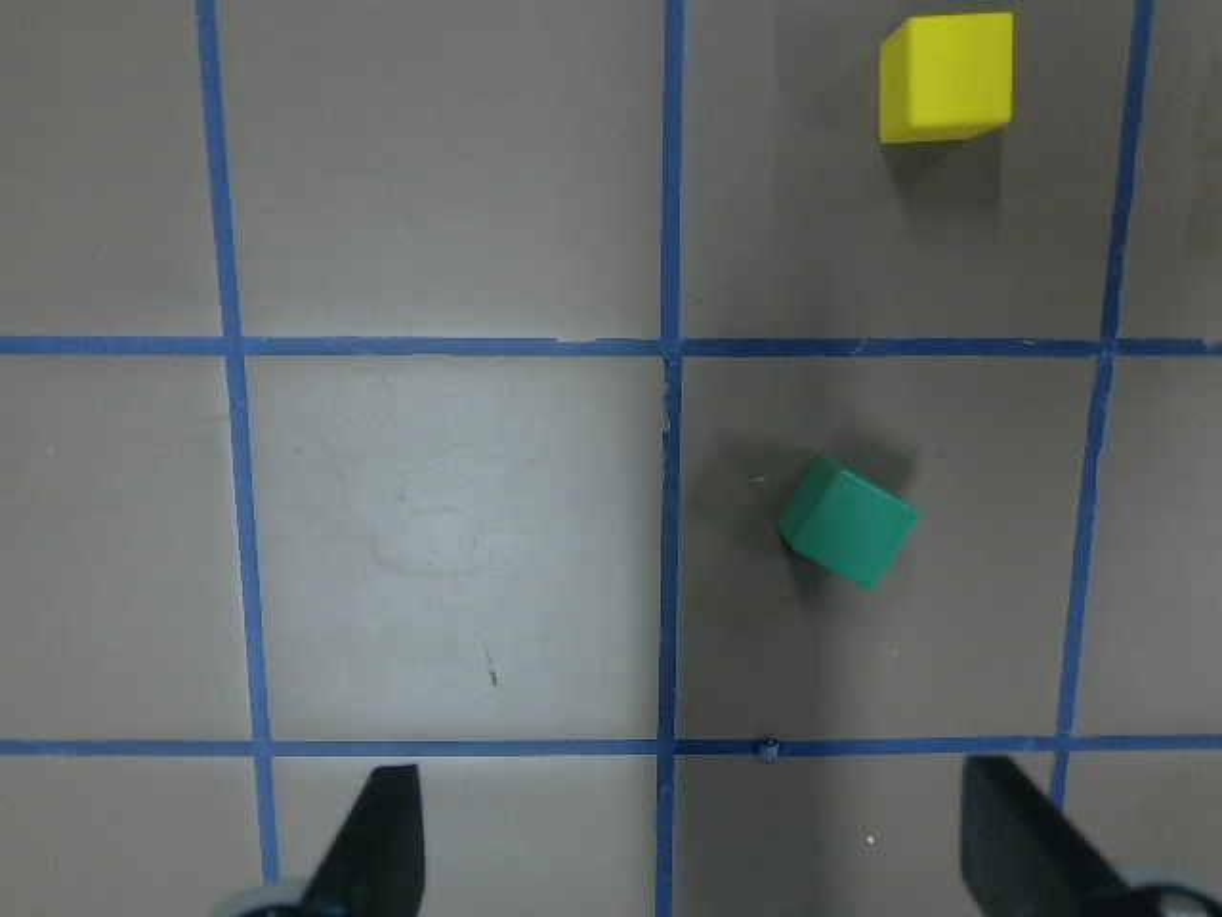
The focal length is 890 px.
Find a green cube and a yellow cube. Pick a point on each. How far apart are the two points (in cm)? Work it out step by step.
Green cube: pixel (842, 520), depth ≈ 45.1 cm
Yellow cube: pixel (944, 65), depth ≈ 41.4 cm
Difference across the image ≈ 21.9 cm
Depth difference = 45.1 − 41.4 = 3.7 cm
Distance = √(difference across the image² + depth difference²) = √(21.9² + 3.7²) = 22.2 cm
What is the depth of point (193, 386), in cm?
48.7
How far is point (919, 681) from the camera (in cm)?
52.6
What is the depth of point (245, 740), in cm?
52.6
